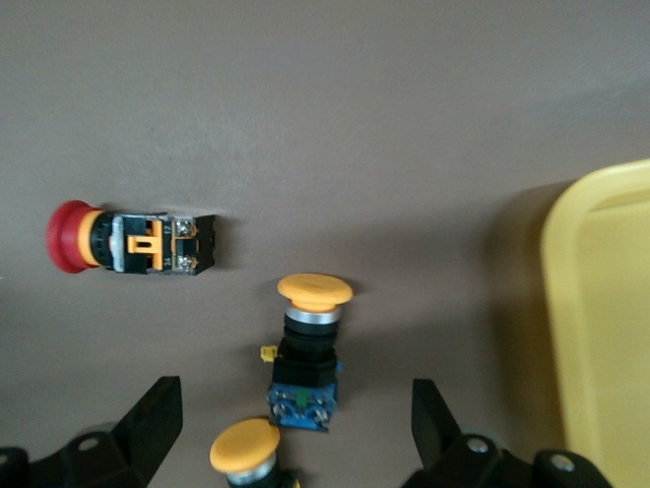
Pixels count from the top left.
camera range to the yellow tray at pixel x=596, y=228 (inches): 8.2
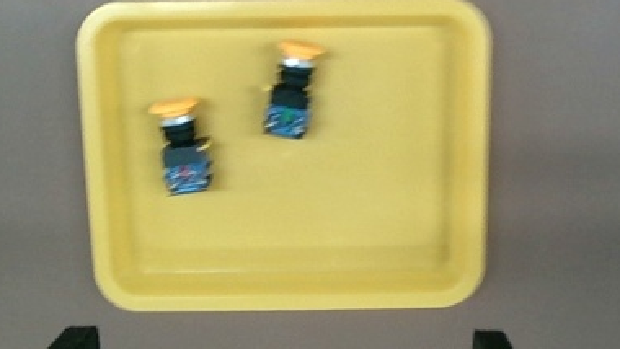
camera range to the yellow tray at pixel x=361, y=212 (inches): 22.0
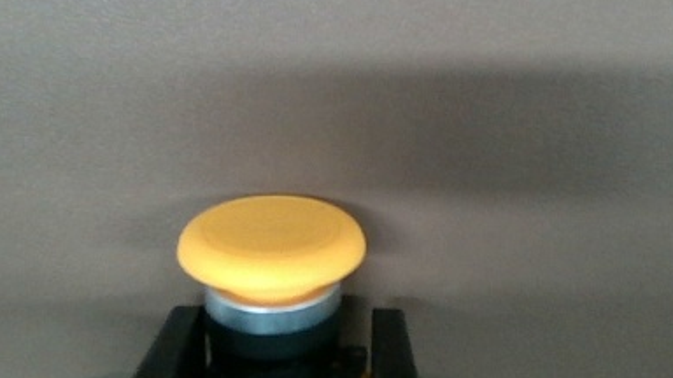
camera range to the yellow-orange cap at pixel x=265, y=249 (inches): 5.3
